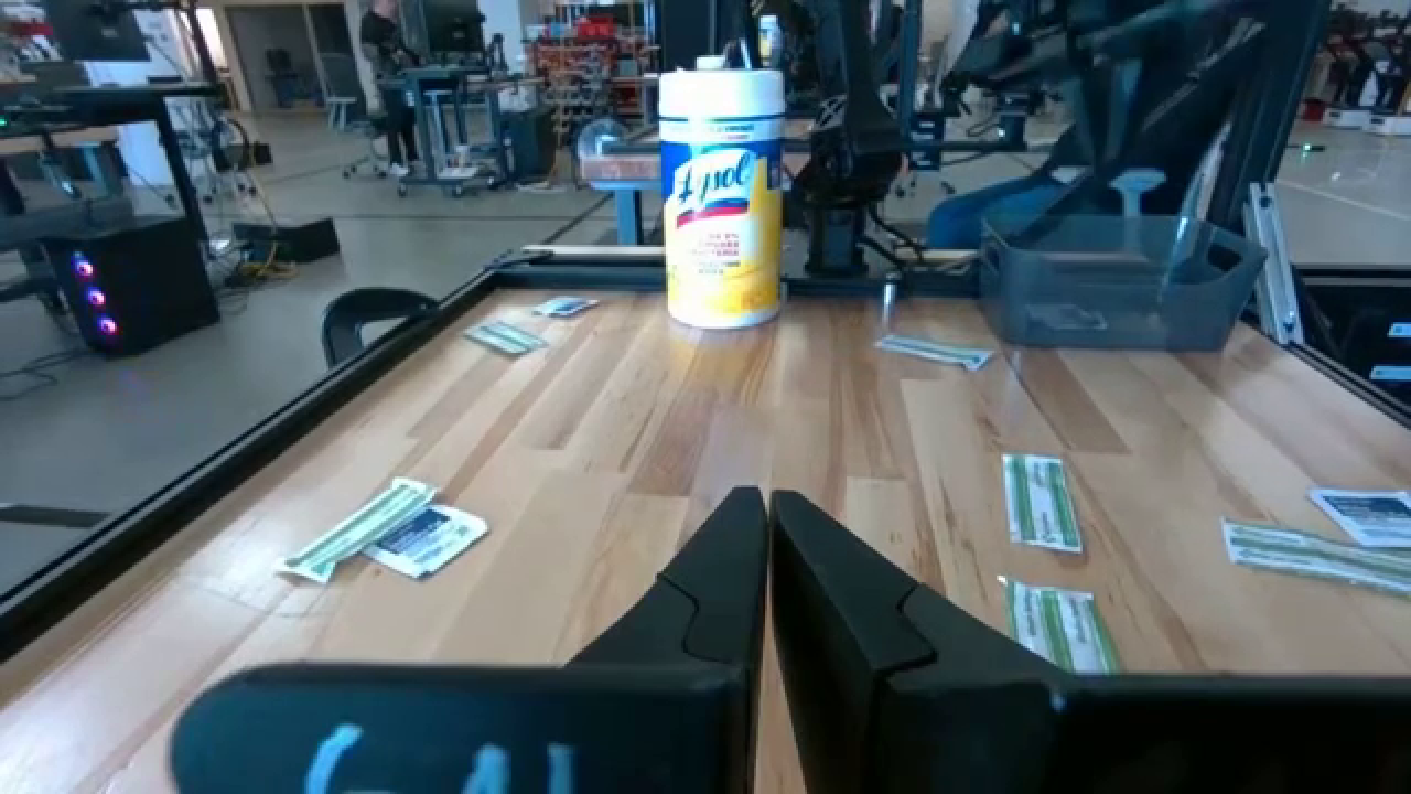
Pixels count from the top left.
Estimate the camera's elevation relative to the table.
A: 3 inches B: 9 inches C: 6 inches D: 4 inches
B
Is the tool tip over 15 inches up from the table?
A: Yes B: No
B
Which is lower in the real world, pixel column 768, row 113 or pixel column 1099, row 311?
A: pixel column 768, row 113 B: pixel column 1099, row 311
B
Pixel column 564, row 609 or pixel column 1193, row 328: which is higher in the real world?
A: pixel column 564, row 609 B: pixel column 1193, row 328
B
